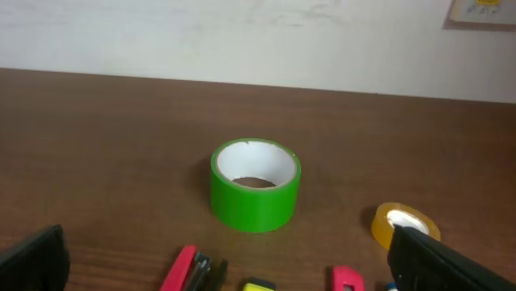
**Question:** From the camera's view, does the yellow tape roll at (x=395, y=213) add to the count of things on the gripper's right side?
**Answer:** yes

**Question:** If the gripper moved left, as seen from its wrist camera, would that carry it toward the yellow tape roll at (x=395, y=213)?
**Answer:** no

